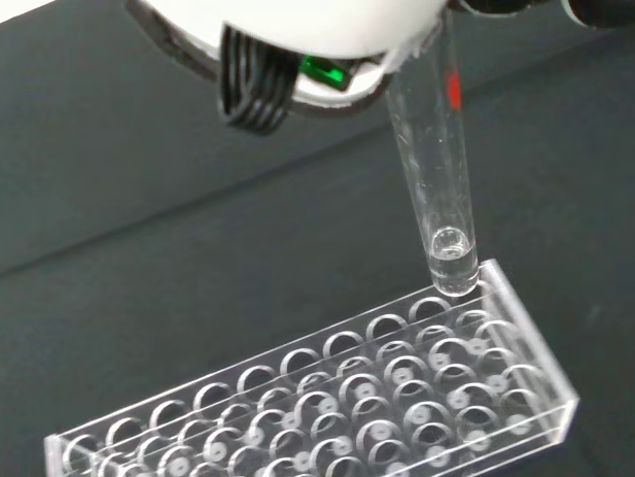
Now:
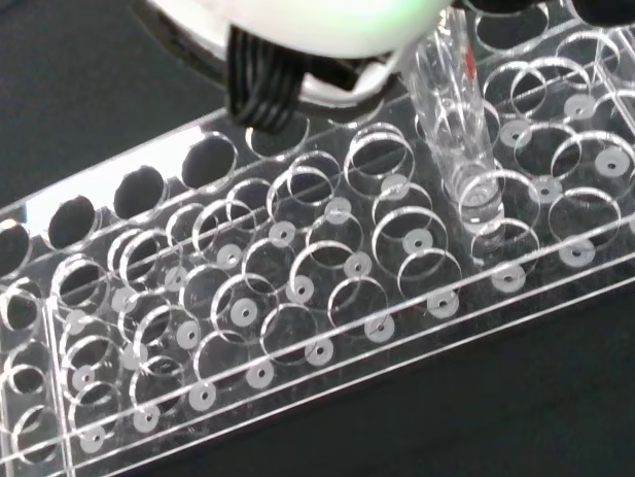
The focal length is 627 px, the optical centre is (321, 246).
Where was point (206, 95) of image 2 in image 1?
[243, 316]
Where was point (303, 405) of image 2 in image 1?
out of view
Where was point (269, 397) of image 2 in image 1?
out of view
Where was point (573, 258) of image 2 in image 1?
[479, 449]
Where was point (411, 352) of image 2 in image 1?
out of view
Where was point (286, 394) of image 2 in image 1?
out of view
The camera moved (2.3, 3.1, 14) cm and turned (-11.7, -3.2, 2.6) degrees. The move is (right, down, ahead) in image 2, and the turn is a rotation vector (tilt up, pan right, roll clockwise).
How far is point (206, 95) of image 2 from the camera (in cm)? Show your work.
Same point in image 1: (243, 316)
Lens distortion: small
With the camera's turn undone = (243, 316) rotated by (11.7, 3.2, -2.6) degrees = (279, 190)
Disparity in y = 190 - 95 = 95 px
Pixels from centre = 190 - 246 = -56 px
Depth = (focal length · move down - pixels from centre · move ahead) / disparity = (627 · 3.1 - (-56) · 14) / 95 = (1943.7 - (-784)) / 95 = 2727.7 / 95 = 28.7 cm
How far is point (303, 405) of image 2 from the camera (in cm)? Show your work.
Same point in image 1: out of view, so can't triangulate
Estimated depth ≈ 22.6 cm
